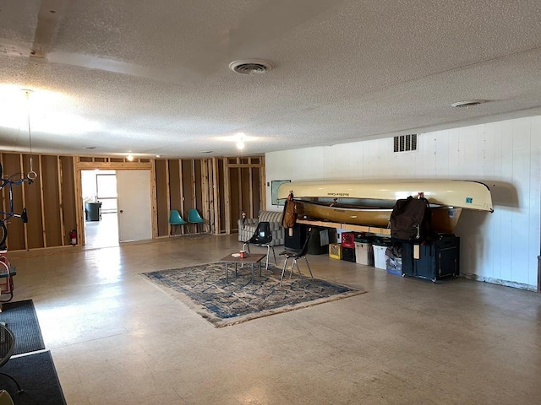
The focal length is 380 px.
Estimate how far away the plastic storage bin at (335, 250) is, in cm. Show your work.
Endpoints: (334, 243), (334, 259)
True size ≈ 31.2 cm
Size in pixels = 259 - 243 = 16 px
Depth = focal length × true size / size in pixels = 380 × 31.2 / 16 = 741.0 cm
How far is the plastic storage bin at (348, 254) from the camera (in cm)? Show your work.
Endpoints: (347, 247), (347, 261)
True size ≈ 27.1 cm
Size in pixels = 261 - 247 = 14 px
Depth = focal length × true size / size in pixels = 380 × 27.1 / 14 = 735.6 cm
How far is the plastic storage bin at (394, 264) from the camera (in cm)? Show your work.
Endpoints: (394, 256), (394, 274)
True size ≈ 28.7 cm
Size in pixels = 274 - 256 = 18 px
Depth = focal length × true size / size in pixels = 380 × 28.7 / 18 = 605.9 cm
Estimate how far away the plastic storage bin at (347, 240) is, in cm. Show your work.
Endpoints: (348, 231), (348, 248)
True size ≈ 31.0 cm
Size in pixels = 248 - 231 = 17 px
Depth = focal length × true size / size in pixels = 380 × 31.0 / 17 = 692.9 cm
